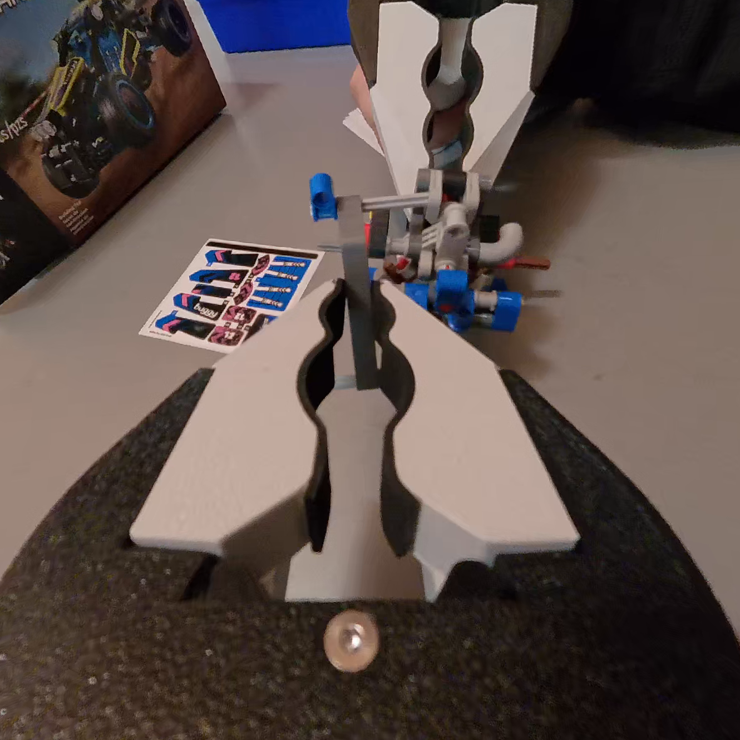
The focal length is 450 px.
* **the point at x=71, y=6 depth (cm):** 25.1
* **the point at x=11, y=384 depth value (cm):** 24.3
* **the point at x=355, y=434 range from camera (cm):** 19.5
* **the point at x=59, y=734 camera range (cm):** 4.5
